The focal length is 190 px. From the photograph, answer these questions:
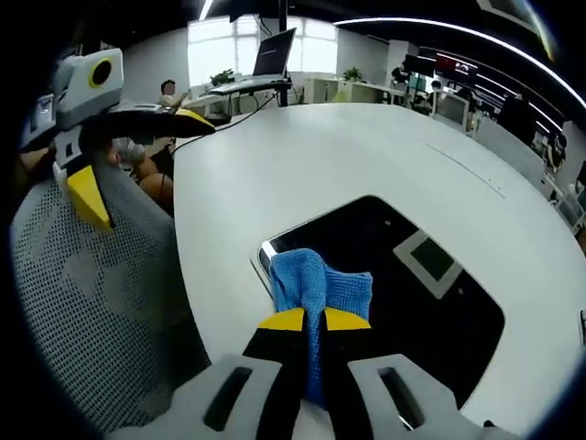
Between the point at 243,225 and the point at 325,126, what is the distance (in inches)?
14.52

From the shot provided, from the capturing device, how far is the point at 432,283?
13.8 centimetres

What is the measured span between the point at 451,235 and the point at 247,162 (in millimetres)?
317

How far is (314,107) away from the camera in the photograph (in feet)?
2.104

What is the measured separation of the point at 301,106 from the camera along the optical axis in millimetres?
648

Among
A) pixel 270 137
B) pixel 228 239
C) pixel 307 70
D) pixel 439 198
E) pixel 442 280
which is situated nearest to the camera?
pixel 442 280

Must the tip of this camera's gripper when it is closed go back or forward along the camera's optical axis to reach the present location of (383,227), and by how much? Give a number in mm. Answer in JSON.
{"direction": "forward", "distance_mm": 59}

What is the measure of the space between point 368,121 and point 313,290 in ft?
1.878

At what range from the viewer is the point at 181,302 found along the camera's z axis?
0.161m

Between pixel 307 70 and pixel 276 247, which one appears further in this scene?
pixel 307 70

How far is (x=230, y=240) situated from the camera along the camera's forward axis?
18.1cm

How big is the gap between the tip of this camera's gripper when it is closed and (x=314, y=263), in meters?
0.028

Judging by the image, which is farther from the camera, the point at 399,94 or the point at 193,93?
the point at 399,94

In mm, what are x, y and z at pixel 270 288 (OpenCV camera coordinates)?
(-26, 51, 143)

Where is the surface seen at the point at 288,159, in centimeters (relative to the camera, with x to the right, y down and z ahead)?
(-2.5, -10.1, 30.1)

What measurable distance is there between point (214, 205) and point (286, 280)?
5.72 inches

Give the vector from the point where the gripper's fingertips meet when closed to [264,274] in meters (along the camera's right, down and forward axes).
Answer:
(-0.044, -0.013, 0.023)

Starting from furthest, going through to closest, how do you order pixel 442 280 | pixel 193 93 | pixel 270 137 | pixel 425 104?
pixel 425 104, pixel 193 93, pixel 270 137, pixel 442 280

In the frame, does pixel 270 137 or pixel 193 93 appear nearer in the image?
pixel 270 137

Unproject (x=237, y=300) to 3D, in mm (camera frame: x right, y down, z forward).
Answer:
(-52, 61, 137)

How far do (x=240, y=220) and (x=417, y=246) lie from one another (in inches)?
7.38

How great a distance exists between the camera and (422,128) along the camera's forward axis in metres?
0.558

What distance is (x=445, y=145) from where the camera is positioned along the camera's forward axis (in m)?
0.447

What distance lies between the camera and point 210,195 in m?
0.234

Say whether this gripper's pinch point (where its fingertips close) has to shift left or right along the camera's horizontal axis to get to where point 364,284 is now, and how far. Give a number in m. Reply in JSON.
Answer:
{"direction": "right", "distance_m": 0.029}

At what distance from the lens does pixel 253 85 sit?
577 millimetres

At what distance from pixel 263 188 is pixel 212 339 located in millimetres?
186
